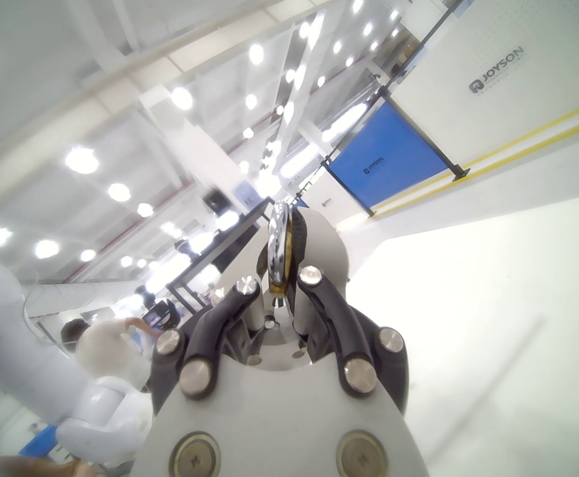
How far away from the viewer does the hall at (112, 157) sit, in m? 3.230 metres
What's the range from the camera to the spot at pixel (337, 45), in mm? 4322 millimetres
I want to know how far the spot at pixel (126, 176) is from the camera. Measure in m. 3.702 metres
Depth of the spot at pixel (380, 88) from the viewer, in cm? 204.5 centimetres
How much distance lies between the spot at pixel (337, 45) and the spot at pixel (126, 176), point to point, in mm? 4862 millimetres
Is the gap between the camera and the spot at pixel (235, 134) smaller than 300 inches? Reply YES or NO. YES
